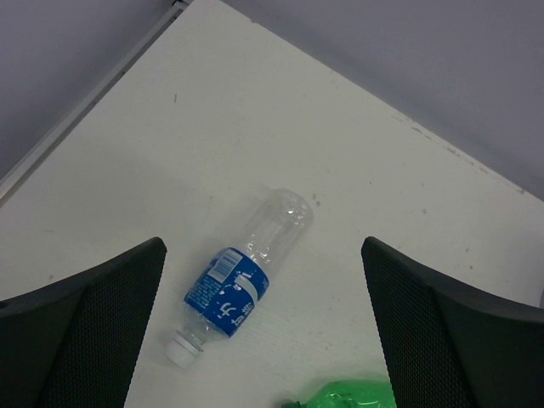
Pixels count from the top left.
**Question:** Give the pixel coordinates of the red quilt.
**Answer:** red quilt not found

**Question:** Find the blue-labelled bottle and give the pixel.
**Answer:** (x=242, y=280)

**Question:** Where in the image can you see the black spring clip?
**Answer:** black spring clip not found

